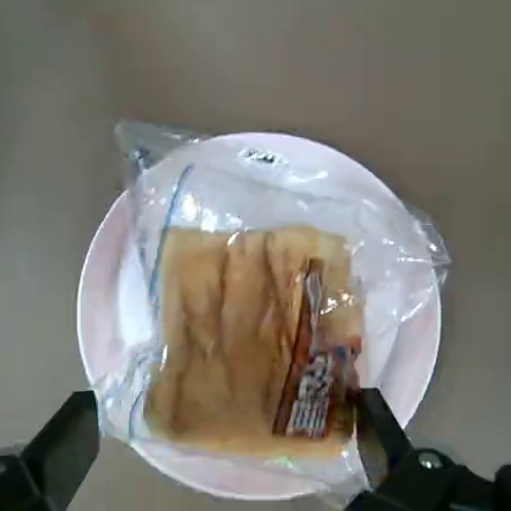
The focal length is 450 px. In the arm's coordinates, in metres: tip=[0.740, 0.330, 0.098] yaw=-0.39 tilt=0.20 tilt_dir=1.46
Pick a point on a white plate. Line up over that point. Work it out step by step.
White plate: at (110, 293)
Going straight down, the gripper lands at: (233, 386)
Error right in the image ≈ -0.075 m
Error up in the image ≈ 0.030 m
Image right, in the arm's axes = (cos(yaw), sin(yaw)) = (cos(-0.39), sin(-0.39)) = (0.925, -0.380)
Image up, in the arm's axes = (-sin(yaw), cos(yaw)) = (0.380, 0.925)
Move = error right × image right + error up × image up = -0.075 × (0.925, -0.380) + 0.030 × (0.380, 0.925) = (-0.058, 0.056) m
New position = tip + move = (0.740, 0.330) + (-0.058, 0.056) = (0.682, 0.386) m
Length of the move = √((-0.058)² + 0.056²) = 0.081 m
Lined up before moving (within 0.02 m)? 0.081 ≥ 0.02, so no
